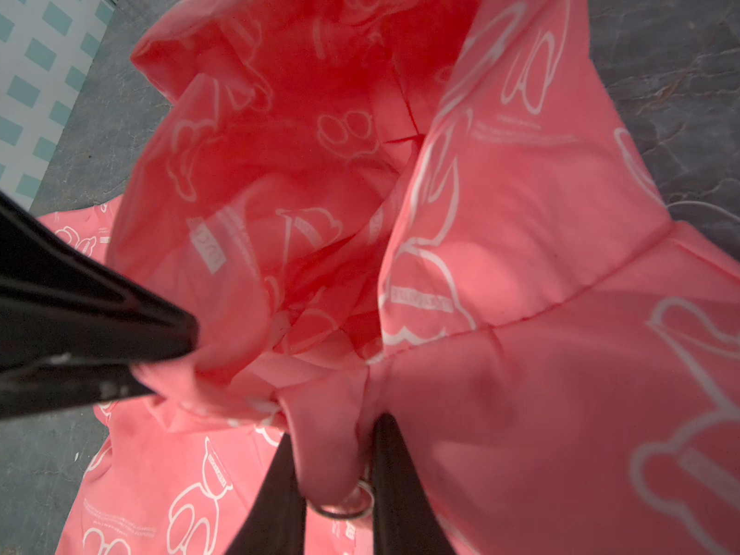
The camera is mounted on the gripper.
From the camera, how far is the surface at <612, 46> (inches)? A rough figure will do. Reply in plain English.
The distance between the lens and the surface at <612, 46> is 7 in.
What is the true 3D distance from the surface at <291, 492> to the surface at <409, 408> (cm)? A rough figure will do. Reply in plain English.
The estimated distance from the surface at <409, 408> to the surface at <291, 492> is 4 cm.
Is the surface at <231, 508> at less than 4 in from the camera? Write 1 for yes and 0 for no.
0
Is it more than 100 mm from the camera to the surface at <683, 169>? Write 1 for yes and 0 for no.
1
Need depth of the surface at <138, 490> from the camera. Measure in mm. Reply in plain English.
The surface at <138, 490> appears at a camera distance of 193 mm.
